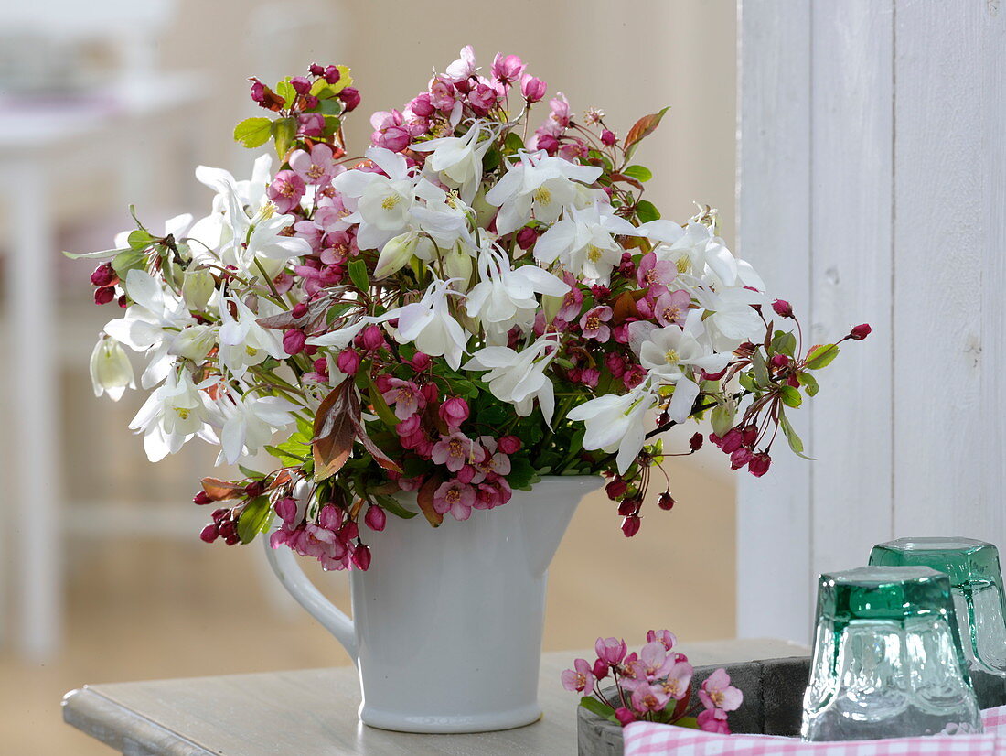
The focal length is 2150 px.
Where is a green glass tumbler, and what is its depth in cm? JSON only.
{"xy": [887, 657], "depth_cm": 107.1}
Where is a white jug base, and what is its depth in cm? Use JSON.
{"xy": [452, 721], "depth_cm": 135.5}
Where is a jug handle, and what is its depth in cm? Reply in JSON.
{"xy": [311, 596], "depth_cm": 141.4}
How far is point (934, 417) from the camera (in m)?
1.513
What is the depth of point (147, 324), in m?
1.272
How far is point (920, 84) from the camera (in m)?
1.515
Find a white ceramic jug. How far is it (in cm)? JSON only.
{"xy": [450, 612], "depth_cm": 133.8}
